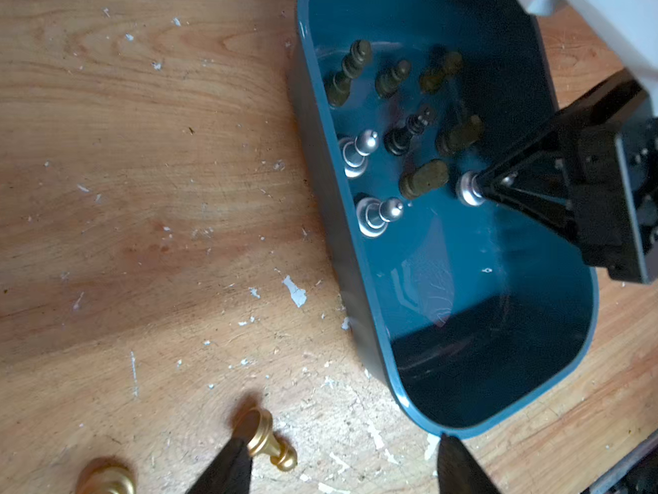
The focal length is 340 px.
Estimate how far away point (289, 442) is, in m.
0.202
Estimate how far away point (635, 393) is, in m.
0.339
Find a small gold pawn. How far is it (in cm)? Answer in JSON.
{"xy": [255, 426], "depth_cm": 17.6}
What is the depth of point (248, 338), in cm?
19.6
